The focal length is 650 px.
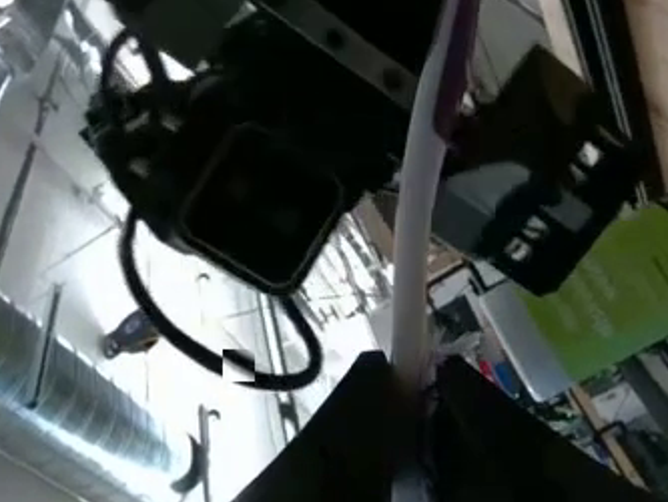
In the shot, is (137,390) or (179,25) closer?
(179,25)

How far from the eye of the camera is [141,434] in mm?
2739

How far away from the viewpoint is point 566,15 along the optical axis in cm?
55.6

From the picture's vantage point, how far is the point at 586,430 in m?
3.008

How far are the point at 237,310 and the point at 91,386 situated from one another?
1.551m

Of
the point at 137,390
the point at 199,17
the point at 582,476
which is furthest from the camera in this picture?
the point at 137,390

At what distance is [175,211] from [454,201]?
0.092 m

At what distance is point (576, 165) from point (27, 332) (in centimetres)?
258.5

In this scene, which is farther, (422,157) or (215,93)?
(215,93)

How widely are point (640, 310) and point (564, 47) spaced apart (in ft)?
0.850

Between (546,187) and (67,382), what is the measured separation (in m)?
2.617

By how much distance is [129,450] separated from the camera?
2.662 m

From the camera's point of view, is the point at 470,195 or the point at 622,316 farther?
the point at 622,316

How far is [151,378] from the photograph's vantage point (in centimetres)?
350.4

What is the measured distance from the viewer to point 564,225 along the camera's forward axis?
21.3cm

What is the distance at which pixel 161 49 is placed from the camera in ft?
0.590

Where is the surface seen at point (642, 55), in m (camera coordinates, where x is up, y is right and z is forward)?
(0.154, 0.244, 0.505)

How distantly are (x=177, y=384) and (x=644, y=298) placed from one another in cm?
336.5

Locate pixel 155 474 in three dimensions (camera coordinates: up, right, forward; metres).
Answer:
(-0.949, -0.754, 2.747)

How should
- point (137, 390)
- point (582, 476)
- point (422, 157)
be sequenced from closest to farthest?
point (582, 476)
point (422, 157)
point (137, 390)

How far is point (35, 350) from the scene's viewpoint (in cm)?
245.2

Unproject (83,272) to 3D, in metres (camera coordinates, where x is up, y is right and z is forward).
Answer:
(-0.116, -1.351, 3.543)

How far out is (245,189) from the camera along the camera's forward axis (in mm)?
218
